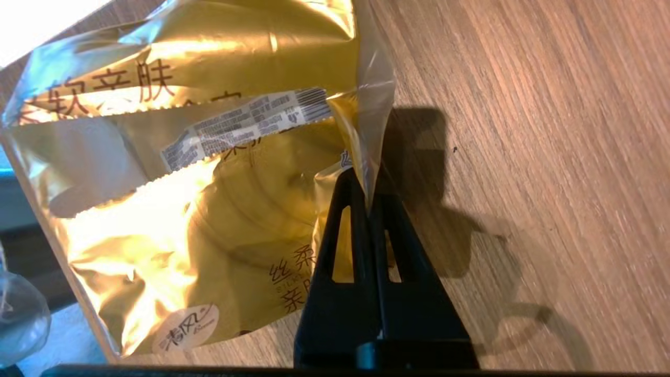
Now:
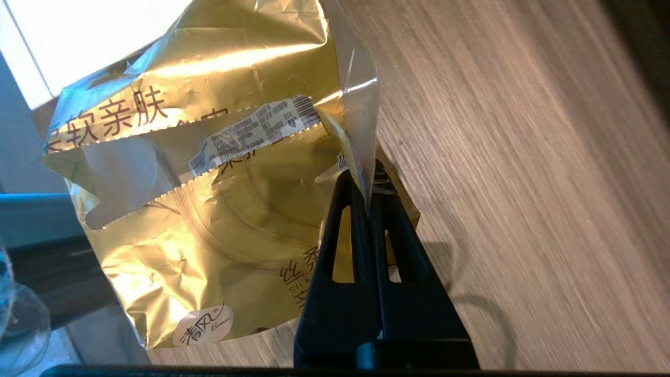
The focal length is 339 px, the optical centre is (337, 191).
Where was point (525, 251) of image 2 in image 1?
[626, 313]
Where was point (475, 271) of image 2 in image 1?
[546, 333]
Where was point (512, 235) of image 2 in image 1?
[608, 290]
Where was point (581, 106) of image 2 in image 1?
out of view
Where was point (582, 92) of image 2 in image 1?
out of view
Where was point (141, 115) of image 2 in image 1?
moved
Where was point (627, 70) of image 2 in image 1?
out of view
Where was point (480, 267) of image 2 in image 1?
[555, 329]
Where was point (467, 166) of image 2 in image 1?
[551, 188]
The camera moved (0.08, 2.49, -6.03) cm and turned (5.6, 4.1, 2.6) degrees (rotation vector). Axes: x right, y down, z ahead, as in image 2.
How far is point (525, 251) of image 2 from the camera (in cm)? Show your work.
Match in image 1: (626, 313)
Lens distortion: small
Without the rotation = (626, 313) rotated by (-5.6, -4.1, -2.6) degrees = (602, 331)
Parallax in y = 331 − 251 = 80 px
Pixels from centre = 331 − 191 = 140 px
Depth = (focal length × move down − pixels from centre × move ahead) / parallax = (339 × 2.49 − 140 × (-6.03)) / 80 = (844.11 − (-844.2)) / 80 = 1688.31 / 80 = 21.1 cm
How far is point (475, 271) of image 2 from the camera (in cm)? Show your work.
Match in image 1: (546, 333)
Lens distortion: small
Without the rotation = (546, 333) rotated by (-5.6, -4.1, -2.6) degrees = (529, 357)
Parallax in y = 357 − 271 = 86 px
Pixels from centre = 357 − 191 = 166 px
Depth = (focal length × move down − pixels from centre × move ahead) / parallax = (339 × 2.49 − 166 × (-6.03)) / 86 = (844.11 − (-1000.98)) / 86 = 1845.09 / 86 = 21.5 cm
